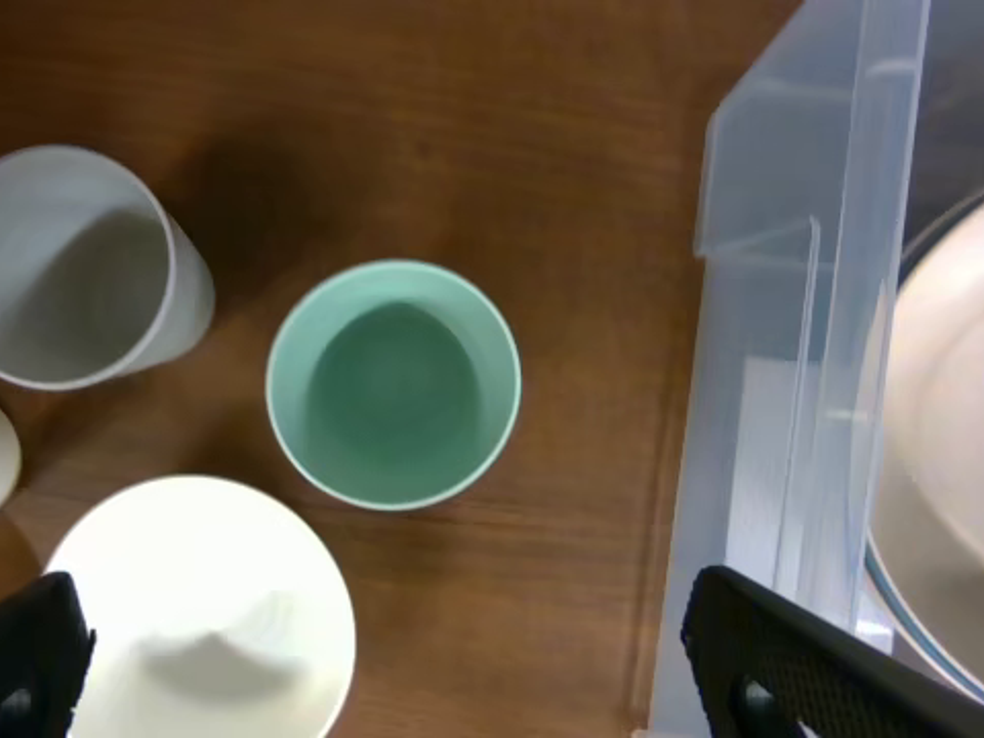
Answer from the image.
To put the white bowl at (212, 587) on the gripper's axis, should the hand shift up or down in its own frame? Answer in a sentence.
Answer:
In the end effector's frame, the vertical direction toward the white bowl at (212, 587) is down.
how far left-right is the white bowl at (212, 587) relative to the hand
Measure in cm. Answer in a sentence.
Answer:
Measured left/right from the fingertips, the white bowl at (212, 587) sits 7.8 cm to the left.
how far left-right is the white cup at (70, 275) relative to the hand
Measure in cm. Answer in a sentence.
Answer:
Measured left/right from the fingertips, the white cup at (70, 275) sits 13.2 cm to the left.
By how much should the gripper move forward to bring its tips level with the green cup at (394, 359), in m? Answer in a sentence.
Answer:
Along where the gripper points, the separation between its tips and the green cup at (394, 359) is 0.187 m.
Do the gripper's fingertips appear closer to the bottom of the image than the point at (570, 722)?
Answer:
No.
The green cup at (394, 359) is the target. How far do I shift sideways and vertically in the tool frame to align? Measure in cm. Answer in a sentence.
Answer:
In the tool frame, pointing the fingers straight at the green cup at (394, 359) calls for a shift of 0.1 cm to the right and 4.9 cm down.
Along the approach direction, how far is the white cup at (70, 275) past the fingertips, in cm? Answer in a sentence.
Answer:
Ignoring sideways offset, the white cup at (70, 275) is ahead of the fingertips along the gripper's axis by 19.0 cm.
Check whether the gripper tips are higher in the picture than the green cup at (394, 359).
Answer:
No.
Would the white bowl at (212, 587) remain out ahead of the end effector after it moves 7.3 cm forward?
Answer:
yes
